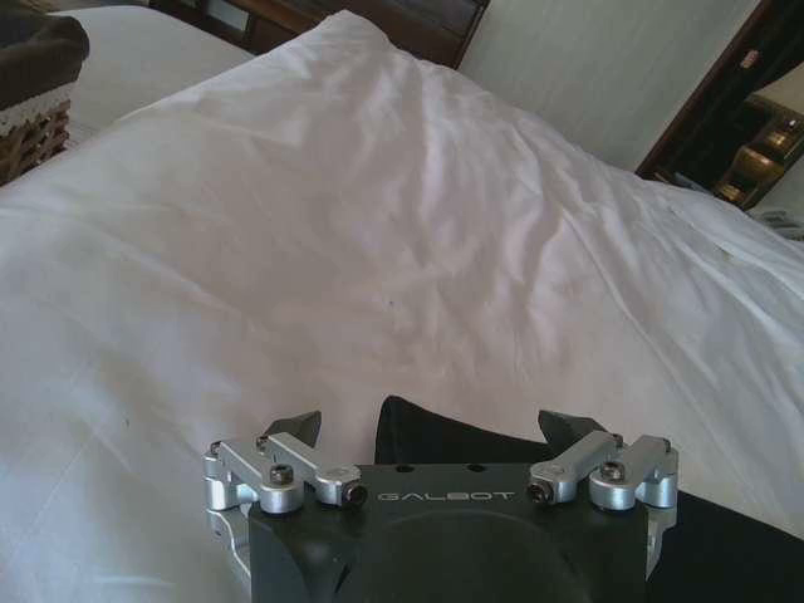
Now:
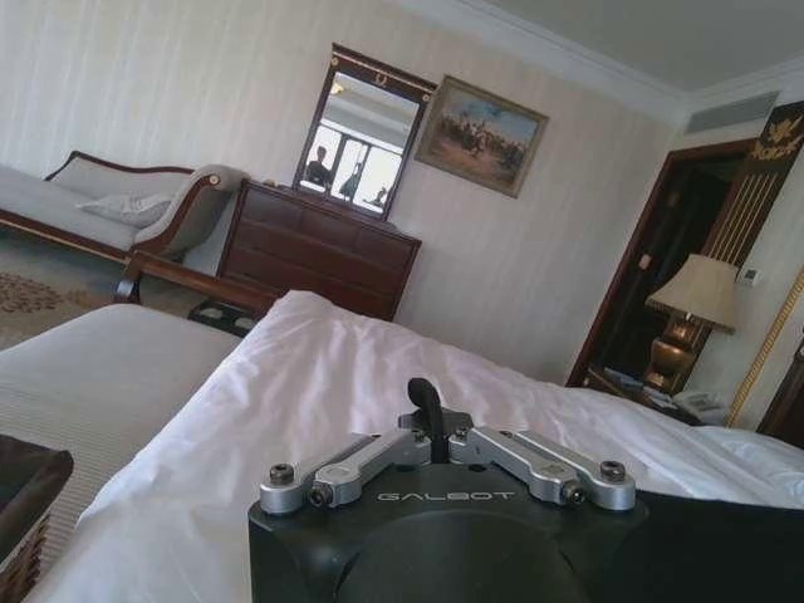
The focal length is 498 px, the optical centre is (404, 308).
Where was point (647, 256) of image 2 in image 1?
[755, 53]
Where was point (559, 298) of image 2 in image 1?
[634, 96]
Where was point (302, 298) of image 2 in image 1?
[357, 20]
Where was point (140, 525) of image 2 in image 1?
[186, 128]
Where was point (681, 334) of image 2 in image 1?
[777, 142]
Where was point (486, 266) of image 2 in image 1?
[558, 46]
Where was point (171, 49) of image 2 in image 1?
out of view
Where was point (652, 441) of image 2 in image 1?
[741, 231]
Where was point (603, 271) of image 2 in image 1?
[694, 67]
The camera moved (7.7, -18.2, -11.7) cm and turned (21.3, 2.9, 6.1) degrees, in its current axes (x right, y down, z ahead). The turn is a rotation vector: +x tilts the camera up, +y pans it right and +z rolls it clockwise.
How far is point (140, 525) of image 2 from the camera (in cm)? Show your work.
Same point in image 1: (186, 128)
Lens distortion: small
Without the rotation = (186, 128) rotated by (-21.3, -2.9, -6.1) degrees = (160, 343)
Disparity in y = 343 - 525 = -182 px
Pixels from centre = 343 - 308 = 35 px
Depth = (focal length * move down - pixels from centre * move ahead) / disparity = (498 * (-18.2) - 35 * (-11.7)) / (-182) = (-9063.6 - (-409.5)) / (-182) = -8654.1 / (-182) = 47.6 cm
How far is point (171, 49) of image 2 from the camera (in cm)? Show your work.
Same point in image 1: out of view, so can't triangulate
Depth ~ 323.6 cm
